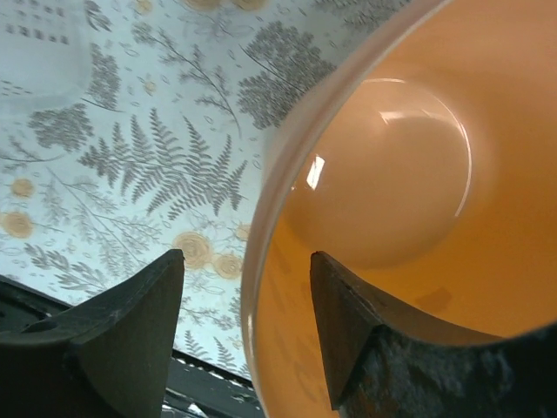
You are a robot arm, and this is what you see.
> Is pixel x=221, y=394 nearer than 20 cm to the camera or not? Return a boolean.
False
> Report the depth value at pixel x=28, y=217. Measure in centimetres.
Roughly 35.1 cm.
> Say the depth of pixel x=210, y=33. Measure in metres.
The depth is 0.321 m.
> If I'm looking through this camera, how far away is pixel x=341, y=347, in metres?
0.100 m.
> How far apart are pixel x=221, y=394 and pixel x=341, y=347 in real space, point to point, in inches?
Somewhere around 14.7 in.
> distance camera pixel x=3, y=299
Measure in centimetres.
About 36.6 cm from the camera.
